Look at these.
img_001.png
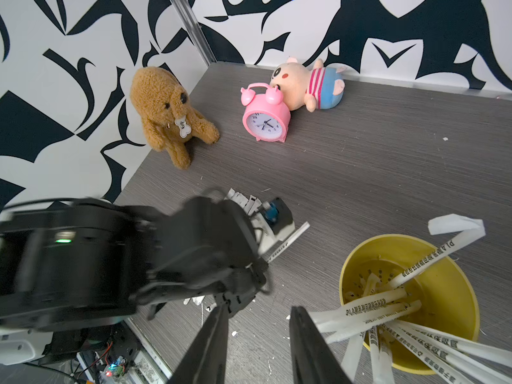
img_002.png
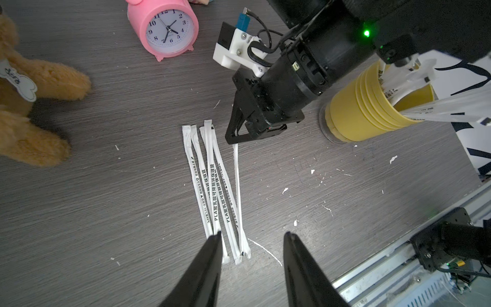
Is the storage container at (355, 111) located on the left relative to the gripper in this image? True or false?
False
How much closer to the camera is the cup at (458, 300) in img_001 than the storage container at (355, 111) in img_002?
3.6 in
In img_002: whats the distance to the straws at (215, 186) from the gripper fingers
8.7 in
